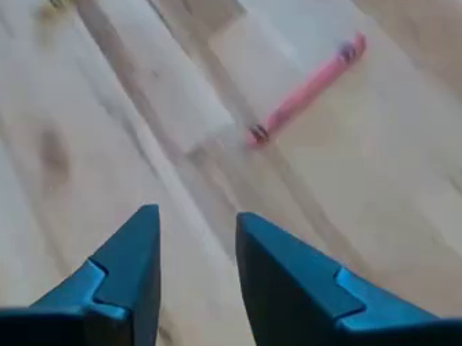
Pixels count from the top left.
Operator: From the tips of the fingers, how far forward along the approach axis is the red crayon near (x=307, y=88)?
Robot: 0.135 meters.
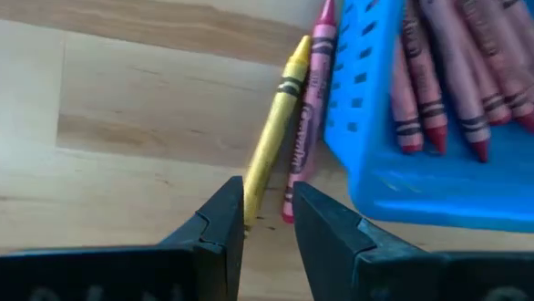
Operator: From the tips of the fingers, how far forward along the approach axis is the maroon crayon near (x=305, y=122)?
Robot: 0.019 meters.
